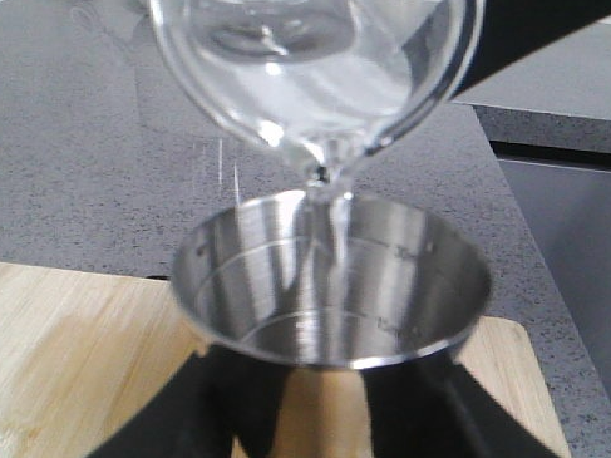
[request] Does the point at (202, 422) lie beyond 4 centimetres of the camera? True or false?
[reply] True.
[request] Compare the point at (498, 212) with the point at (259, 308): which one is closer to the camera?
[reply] The point at (259, 308).
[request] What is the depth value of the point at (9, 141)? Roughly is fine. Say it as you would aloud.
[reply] Forty-nine centimetres.
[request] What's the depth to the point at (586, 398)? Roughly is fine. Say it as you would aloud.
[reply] Thirty centimetres.
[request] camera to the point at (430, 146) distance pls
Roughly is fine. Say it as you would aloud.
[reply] Fifty-six centimetres.
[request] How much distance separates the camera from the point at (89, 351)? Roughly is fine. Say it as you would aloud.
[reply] Twenty-seven centimetres.
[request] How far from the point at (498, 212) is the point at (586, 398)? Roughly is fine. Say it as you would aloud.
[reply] Eighteen centimetres.
